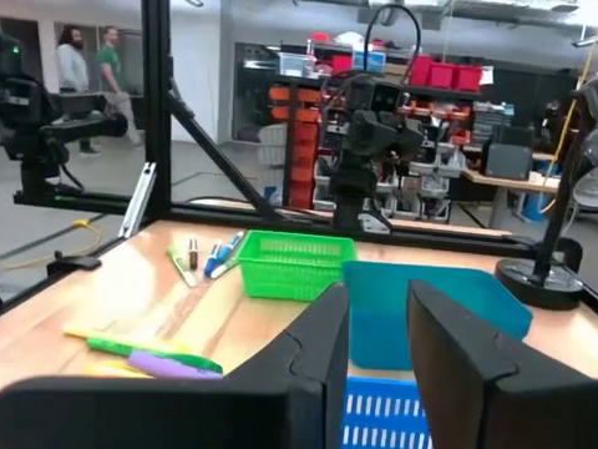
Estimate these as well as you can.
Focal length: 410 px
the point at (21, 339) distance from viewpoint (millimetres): 411
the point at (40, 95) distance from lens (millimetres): 676
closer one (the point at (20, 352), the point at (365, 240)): point at (20, 352)
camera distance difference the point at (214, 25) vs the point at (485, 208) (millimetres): 1009
